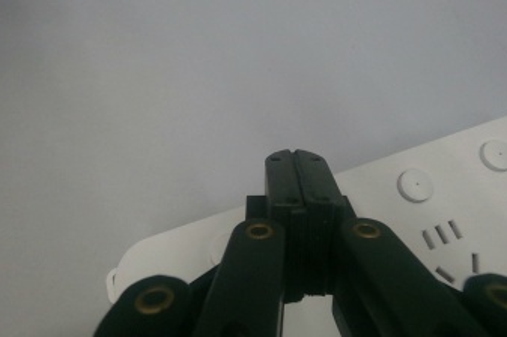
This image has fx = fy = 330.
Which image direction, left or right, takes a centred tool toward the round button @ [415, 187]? right
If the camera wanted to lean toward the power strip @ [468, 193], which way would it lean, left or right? right
